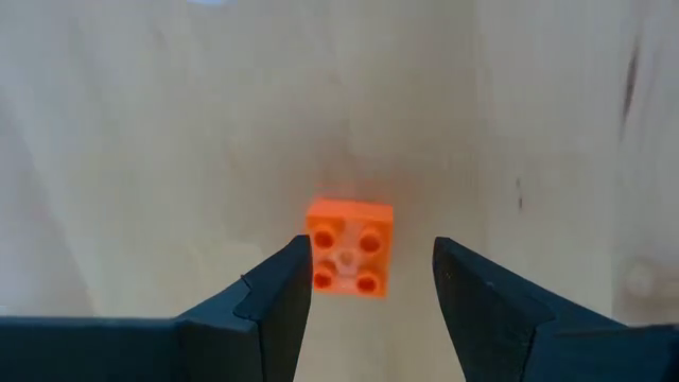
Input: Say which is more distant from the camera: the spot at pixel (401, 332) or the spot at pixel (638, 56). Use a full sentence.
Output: Of the spot at pixel (401, 332) and the spot at pixel (638, 56), the more remote from the camera is the spot at pixel (401, 332).
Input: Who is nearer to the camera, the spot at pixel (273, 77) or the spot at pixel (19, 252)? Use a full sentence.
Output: Weighing the spot at pixel (273, 77) against the spot at pixel (19, 252) for camera distance, the nearer is the spot at pixel (273, 77).
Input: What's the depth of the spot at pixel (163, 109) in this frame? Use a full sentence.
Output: The camera sees the spot at pixel (163, 109) at a depth of 0.137 metres.
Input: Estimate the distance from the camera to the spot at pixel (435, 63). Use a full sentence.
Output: The depth of the spot at pixel (435, 63) is 0.122 metres.
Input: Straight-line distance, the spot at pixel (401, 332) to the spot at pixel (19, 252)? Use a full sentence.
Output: The spot at pixel (401, 332) and the spot at pixel (19, 252) are 0.184 metres apart.
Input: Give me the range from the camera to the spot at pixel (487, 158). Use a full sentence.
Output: The camera sees the spot at pixel (487, 158) at a depth of 0.129 metres.
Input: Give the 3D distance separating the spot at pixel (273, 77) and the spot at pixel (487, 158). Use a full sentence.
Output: The straight-line distance between the spot at pixel (273, 77) and the spot at pixel (487, 158) is 0.086 metres.
